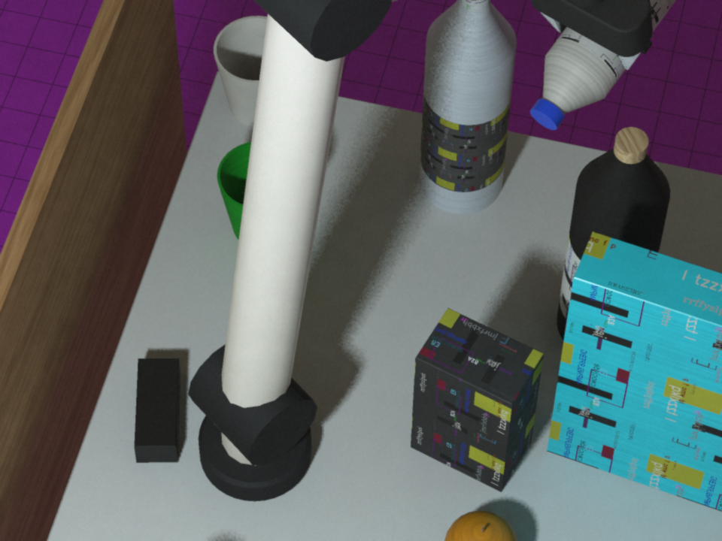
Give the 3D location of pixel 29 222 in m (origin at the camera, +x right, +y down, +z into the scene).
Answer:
(-0.303, -0.044, 2.167)

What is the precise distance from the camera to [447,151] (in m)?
2.39

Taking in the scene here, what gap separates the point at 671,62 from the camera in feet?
11.81

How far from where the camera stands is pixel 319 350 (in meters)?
2.38

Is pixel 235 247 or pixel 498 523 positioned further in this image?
pixel 235 247

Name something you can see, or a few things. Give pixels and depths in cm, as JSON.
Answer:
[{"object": "block", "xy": [157, 410], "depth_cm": 230.7}]

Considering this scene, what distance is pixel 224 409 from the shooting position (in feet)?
7.22

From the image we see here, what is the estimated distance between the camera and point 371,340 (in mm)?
2393

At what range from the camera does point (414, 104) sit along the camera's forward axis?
3.55 meters

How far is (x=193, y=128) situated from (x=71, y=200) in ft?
4.12

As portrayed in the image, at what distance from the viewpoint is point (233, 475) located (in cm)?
226.6

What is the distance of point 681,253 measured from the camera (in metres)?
2.45

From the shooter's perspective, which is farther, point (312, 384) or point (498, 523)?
point (312, 384)

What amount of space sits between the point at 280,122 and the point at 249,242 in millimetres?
164

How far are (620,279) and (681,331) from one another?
7.1 centimetres

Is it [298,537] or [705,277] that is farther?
[298,537]

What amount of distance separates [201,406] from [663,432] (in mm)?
434

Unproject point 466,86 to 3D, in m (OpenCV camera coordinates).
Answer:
(0.102, -0.179, 2.297)
